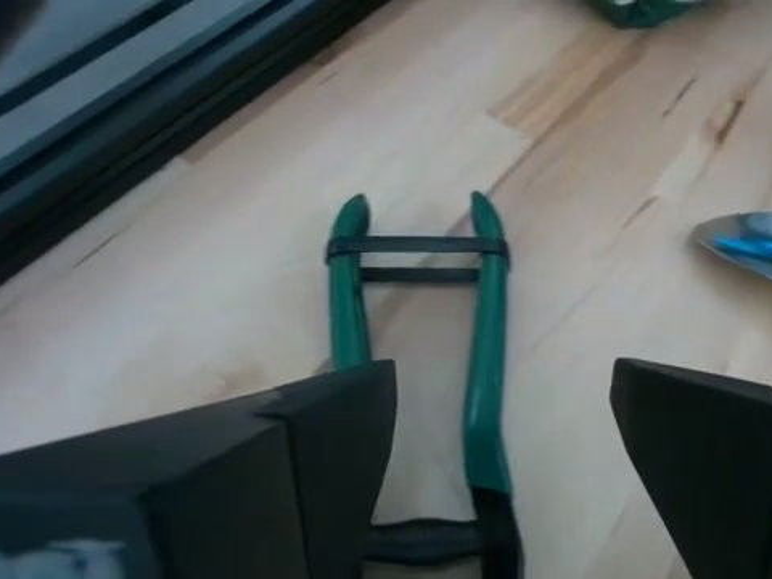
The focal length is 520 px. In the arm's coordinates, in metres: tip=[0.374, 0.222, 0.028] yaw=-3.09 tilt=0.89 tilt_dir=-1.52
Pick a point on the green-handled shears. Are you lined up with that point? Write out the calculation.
Green-handled shears: pixel (488, 346)
Spot straight below the gripper: (501, 420)
Offset right in the image ≈ -0.003 m
Offset up in the image ≈ 0.019 m
Image right, in the arm's axes = (cos(yaw), sin(yaw)) = (cos(-3.09), sin(-3.09)) = (-0.999, -0.052)
Image up, in the arm's axes = (-sin(yaw), cos(yaw)) = (0.052, -0.999)
Move = offset right × image right + offset up × image up = -0.003 × (-0.999, -0.052) + 0.019 × (0.052, -0.999) = (0.004, -0.019) m
New position = tip + move = (0.374, 0.222) + (0.004, -0.019) = (0.378, 0.203) m
Length of the move = √(0.004² + (-0.019)²) = 0.019 m
Lined up (within 0.02 m)? 0.019 < 0.02, so yes
